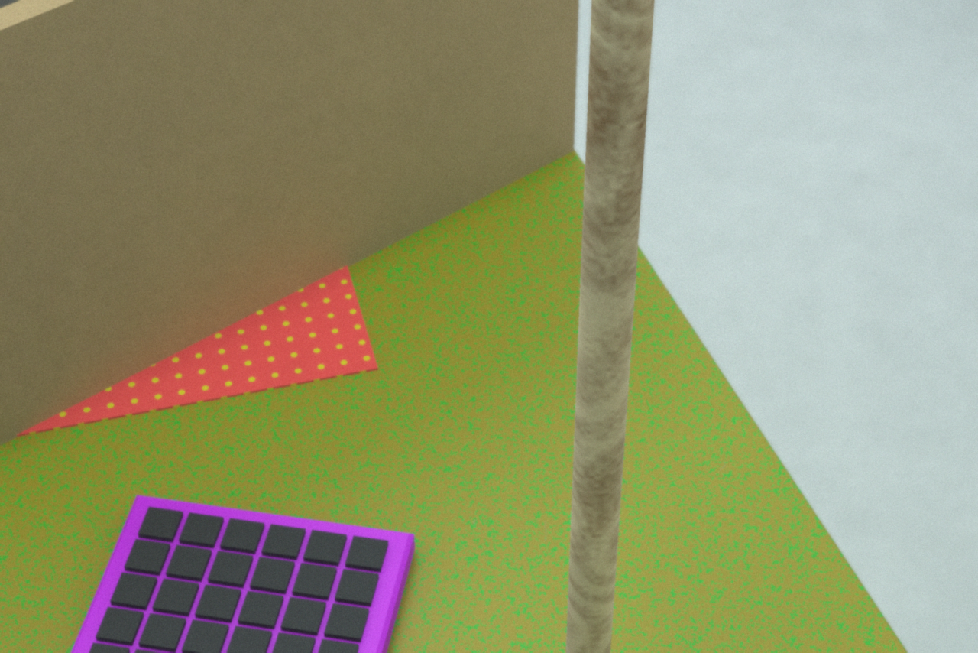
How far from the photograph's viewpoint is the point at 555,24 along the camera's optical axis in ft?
3.188

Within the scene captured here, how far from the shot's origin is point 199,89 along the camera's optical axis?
839 millimetres

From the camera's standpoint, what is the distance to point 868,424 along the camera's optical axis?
1.952 meters

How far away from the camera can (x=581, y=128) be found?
231.3 centimetres

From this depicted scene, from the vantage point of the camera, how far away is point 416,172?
0.968m

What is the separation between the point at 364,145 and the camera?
93.0 cm

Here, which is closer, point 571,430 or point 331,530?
point 331,530

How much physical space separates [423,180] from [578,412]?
16.09 inches

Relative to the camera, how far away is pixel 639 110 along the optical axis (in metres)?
0.497

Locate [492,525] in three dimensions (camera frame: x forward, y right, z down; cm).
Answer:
(84.9, 0.2, 9.1)

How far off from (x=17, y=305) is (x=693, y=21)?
1.750 metres

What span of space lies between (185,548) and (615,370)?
0.319 metres

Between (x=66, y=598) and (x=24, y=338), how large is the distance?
0.124 metres

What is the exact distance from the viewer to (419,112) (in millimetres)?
943

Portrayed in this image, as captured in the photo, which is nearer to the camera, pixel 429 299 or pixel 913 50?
pixel 429 299

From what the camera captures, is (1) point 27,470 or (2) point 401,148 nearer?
(1) point 27,470

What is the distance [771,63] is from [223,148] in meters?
1.637

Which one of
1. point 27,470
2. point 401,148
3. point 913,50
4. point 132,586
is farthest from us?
point 913,50

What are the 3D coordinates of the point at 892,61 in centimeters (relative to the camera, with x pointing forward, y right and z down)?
(241.0, 52.5, -34.5)

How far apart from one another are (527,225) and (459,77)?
96 mm

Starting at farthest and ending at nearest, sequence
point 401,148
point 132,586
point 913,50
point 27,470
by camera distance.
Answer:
point 913,50, point 401,148, point 27,470, point 132,586

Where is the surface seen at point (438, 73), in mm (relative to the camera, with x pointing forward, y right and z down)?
(935, -26, -128)

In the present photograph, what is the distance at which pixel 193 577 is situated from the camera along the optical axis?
31.81 inches
